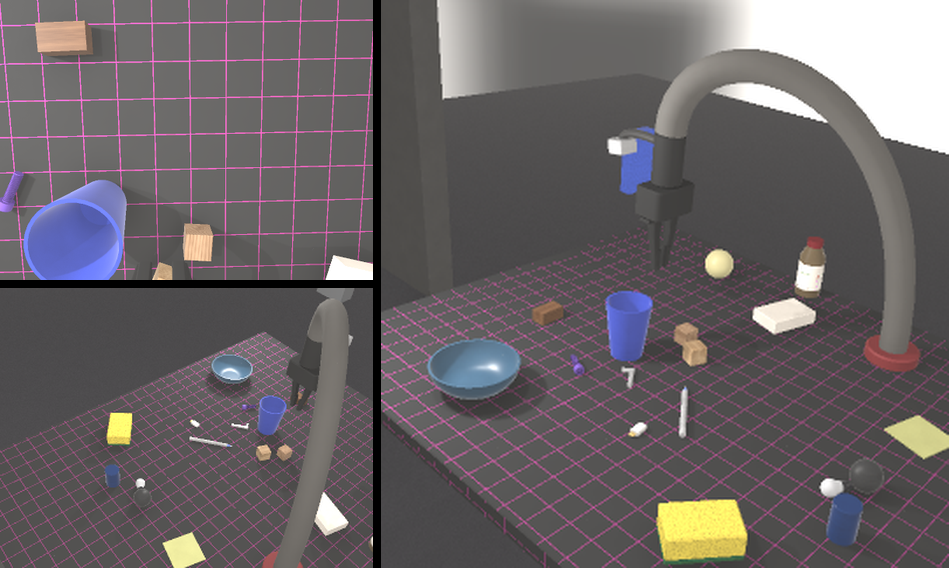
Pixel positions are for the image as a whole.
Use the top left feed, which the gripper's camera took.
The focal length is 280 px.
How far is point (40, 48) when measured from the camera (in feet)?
0.840

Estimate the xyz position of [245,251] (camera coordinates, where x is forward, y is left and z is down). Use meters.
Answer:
(0.317, -0.065, 0.124)

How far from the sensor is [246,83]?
295 mm

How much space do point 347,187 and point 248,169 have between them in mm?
111

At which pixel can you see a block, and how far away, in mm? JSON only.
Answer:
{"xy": [64, 38], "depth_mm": 256}

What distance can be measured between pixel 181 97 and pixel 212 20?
0.271ft

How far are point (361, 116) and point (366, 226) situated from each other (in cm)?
12.3

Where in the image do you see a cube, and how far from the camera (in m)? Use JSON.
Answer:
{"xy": [197, 242], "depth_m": 0.283}

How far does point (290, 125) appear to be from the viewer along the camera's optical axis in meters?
0.303

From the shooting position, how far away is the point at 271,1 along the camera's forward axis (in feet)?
0.939

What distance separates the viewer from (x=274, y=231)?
0.316m

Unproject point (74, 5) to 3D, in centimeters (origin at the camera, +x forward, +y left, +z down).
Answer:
(27.4, 11.2, -13.3)

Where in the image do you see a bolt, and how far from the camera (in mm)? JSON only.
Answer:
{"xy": [10, 193], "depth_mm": 281}

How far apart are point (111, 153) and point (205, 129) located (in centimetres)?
10.3

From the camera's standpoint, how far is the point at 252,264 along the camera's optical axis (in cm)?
32.0

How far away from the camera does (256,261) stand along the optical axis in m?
0.319

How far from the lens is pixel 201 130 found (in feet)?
0.976

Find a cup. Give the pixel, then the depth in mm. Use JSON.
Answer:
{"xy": [78, 234], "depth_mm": 271}
